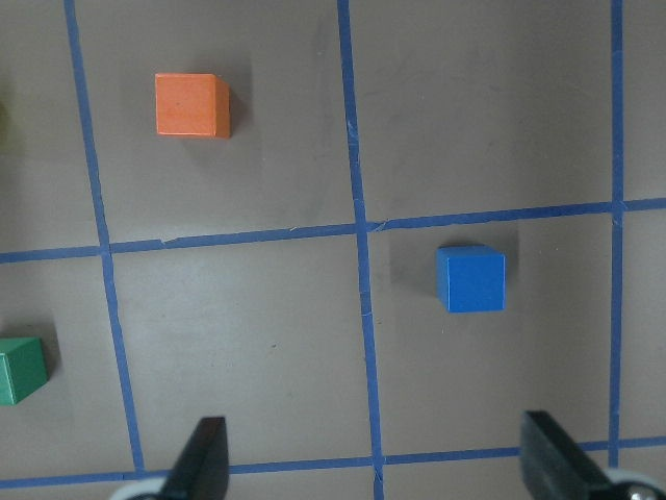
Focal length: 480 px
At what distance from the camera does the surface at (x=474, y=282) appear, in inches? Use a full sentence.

Seen from the camera, the surface at (x=474, y=282) lies at a depth of 16.1 inches.

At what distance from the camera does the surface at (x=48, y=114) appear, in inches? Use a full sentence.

Seen from the camera, the surface at (x=48, y=114) lies at a depth of 17.6 inches.

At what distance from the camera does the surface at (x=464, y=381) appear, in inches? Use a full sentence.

Seen from the camera, the surface at (x=464, y=381) lies at a depth of 18.8 inches.

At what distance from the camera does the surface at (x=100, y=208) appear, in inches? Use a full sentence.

Seen from the camera, the surface at (x=100, y=208) lies at a depth of 18.1 inches.

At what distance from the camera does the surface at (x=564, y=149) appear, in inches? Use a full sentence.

Seen from the camera, the surface at (x=564, y=149) lies at a depth of 17.3 inches.

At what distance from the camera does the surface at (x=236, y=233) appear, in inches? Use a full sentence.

Seen from the camera, the surface at (x=236, y=233) lies at a depth of 18.1 inches.

